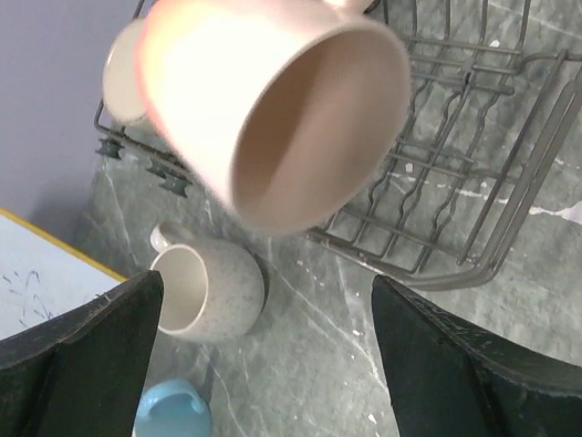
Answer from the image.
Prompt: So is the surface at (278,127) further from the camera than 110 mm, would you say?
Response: Yes

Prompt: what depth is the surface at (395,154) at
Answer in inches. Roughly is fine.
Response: Depth: 14 in.

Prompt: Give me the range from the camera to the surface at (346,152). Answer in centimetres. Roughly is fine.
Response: Estimated at 19 cm.

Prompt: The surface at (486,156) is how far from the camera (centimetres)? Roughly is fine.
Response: Depth: 33 cm.

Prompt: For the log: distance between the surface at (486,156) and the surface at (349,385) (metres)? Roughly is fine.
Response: approx 0.21 m

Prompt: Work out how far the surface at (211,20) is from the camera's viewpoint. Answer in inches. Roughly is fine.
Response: Roughly 6 in from the viewpoint.

